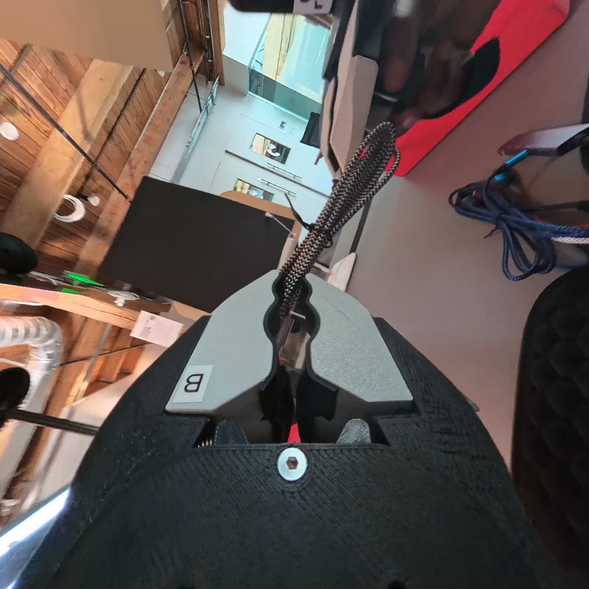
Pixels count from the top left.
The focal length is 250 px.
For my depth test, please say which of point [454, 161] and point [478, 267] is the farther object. I think point [454, 161].
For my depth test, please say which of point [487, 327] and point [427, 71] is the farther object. I think point [487, 327].
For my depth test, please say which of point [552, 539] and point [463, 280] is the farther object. I think point [463, 280].
